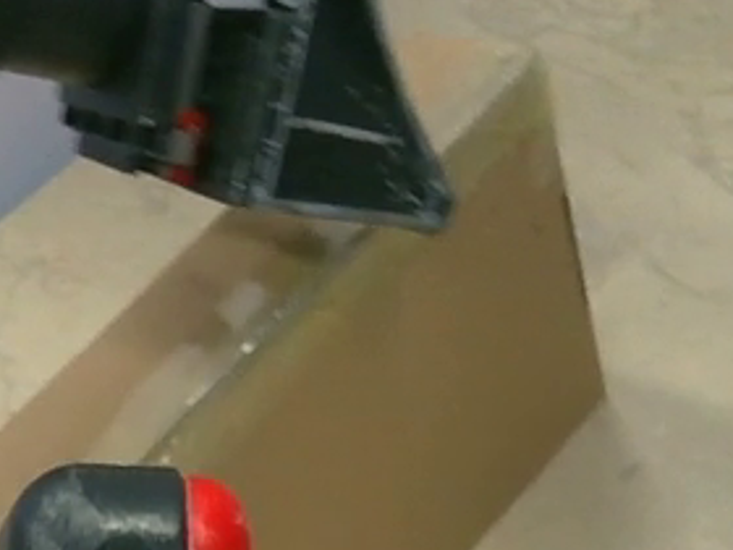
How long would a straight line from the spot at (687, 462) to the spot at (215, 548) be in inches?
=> The distance separating the spot at (687, 462) and the spot at (215, 548) is roughly 17.7in.
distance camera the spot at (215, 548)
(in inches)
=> In this image, the depth of the spot at (215, 548) is roughly 2.8in.
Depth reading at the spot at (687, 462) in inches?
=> The camera sees the spot at (687, 462) at a depth of 19.5in.
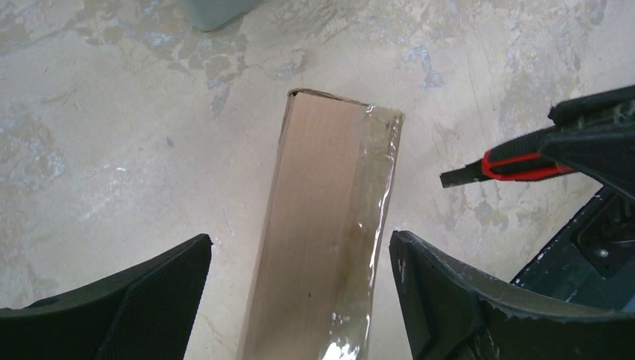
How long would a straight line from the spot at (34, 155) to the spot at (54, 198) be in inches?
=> The distance separating the spot at (34, 155) and the spot at (54, 198) is roughly 1.8in.
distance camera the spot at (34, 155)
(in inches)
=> In this image, the depth of the spot at (34, 155) is roughly 12.0in.
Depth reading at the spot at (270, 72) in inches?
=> The camera sees the spot at (270, 72) at a depth of 13.6in.
